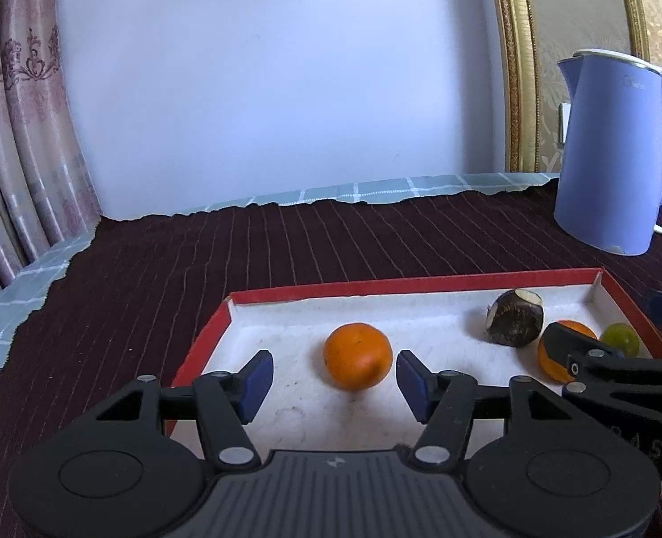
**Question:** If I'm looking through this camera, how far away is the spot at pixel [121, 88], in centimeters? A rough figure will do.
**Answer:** 71 centimeters

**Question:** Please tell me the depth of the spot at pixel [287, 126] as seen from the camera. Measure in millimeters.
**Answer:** 742 millimeters

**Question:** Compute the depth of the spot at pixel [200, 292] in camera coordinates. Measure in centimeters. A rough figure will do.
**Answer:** 33 centimeters

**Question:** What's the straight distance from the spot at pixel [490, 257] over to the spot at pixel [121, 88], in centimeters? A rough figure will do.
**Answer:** 100 centimeters

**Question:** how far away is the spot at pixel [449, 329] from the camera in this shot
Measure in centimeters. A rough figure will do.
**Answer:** 23 centimeters

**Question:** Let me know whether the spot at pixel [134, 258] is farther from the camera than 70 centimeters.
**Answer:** no

